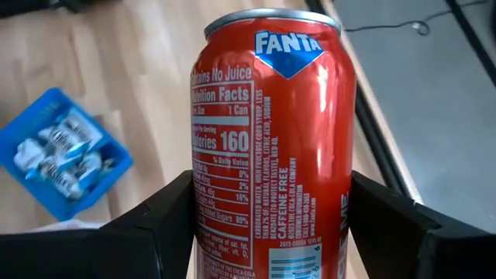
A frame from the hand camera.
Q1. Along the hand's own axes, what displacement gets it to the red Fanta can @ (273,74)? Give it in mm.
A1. 5 millimeters to the left, 48 millimeters up, 20 millimeters back.

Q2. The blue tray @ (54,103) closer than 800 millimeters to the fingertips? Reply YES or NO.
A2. YES.

